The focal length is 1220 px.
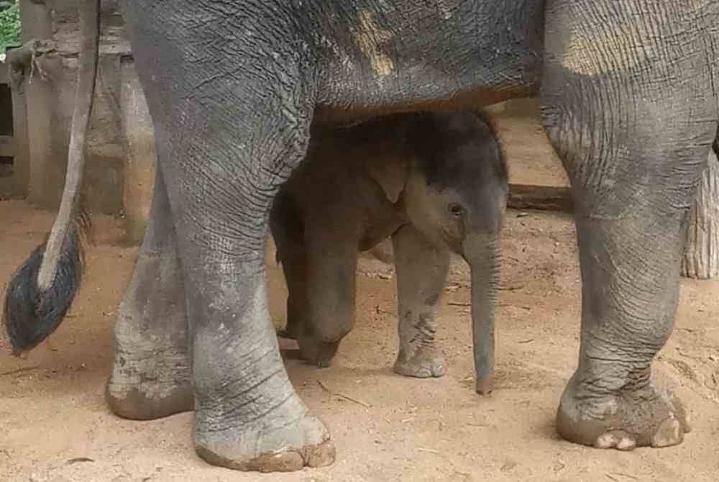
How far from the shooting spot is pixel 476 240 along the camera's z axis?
2.99 m

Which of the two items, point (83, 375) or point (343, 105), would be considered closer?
point (343, 105)

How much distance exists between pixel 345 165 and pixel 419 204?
24 centimetres

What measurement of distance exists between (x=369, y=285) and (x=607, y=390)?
1851 mm

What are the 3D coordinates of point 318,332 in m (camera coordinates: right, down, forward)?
(-0.11, 0.25, 3.29)

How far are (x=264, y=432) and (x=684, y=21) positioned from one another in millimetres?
1245

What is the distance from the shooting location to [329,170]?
317cm

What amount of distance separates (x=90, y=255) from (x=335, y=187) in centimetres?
191

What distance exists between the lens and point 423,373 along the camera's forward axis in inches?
132

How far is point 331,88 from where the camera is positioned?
269 centimetres

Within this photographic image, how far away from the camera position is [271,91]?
2.60m

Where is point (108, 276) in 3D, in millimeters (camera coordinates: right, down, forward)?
(-928, 132, 4512)

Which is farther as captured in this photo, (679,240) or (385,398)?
(385,398)

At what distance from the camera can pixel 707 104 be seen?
8.36ft

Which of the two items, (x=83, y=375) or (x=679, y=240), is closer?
(x=679, y=240)

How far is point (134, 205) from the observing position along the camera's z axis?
15.6ft

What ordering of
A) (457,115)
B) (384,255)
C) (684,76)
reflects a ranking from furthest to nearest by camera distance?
(384,255), (457,115), (684,76)

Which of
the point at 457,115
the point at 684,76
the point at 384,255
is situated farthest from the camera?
the point at 384,255

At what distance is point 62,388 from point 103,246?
5.38ft

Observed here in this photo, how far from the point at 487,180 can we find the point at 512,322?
1099 mm

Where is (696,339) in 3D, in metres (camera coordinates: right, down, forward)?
(1.05, 0.31, 3.81)

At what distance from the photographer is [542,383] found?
3283 millimetres

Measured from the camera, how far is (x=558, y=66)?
253 centimetres
